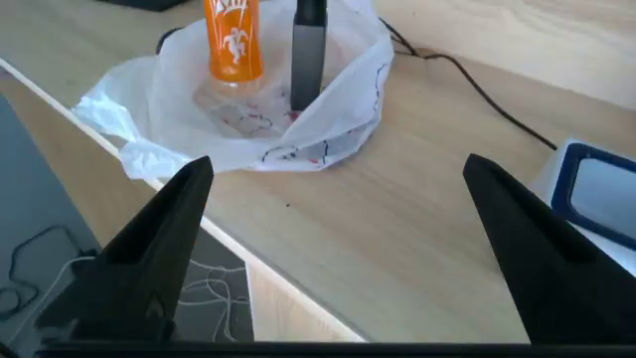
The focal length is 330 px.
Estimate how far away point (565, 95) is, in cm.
44.2
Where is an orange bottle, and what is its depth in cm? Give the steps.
Location: (236, 40)
Edges: (209, 42), (258, 39)
Size in pixels = √((258 − 209)² + (42 − 39)²) = 49 px
Real size ≈ 5.2 cm
Distance from the camera = focal length × real size / size in pixels = 330 × 5.2 / 49 = 35.0 cm
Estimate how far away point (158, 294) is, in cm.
7.6
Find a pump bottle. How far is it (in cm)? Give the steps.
Location: (309, 50)
Edges: (292, 55), (324, 57)
Size in pixels = √((324 − 292)² + (57 − 55)²) = 32 px
Real size ≈ 3.1 cm
Distance from the camera = focal length × real size / size in pixels = 330 × 3.1 / 32 = 32.0 cm
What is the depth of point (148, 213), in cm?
8.7
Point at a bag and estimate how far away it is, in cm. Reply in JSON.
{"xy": [149, 118], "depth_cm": 27.5}
